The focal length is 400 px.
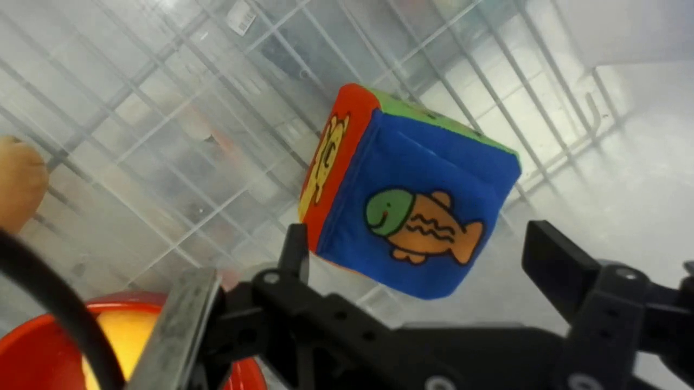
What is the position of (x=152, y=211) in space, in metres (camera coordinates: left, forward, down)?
(0.123, 0.249, 0.009)

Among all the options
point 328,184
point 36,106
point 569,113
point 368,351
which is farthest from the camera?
point 569,113

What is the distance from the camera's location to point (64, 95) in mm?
217

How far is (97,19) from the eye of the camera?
0.21m

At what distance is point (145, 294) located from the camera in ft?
0.77

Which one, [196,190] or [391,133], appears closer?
[391,133]

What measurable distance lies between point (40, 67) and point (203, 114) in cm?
8.3

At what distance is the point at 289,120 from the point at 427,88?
8.6 cm

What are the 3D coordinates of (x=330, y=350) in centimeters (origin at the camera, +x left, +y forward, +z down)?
(0.4, 8.7, 3.4)

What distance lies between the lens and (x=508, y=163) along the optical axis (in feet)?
0.55

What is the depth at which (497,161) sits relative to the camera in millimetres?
167

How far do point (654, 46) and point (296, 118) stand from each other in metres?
0.19

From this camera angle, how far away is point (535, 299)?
12.13 inches

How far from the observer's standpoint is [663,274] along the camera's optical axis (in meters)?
0.31

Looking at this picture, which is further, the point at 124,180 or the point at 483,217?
the point at 124,180

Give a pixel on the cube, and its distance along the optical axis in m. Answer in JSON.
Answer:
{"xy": [418, 157], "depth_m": 0.163}

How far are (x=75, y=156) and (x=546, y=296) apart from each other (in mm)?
252

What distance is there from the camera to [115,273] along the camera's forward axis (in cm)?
26.2
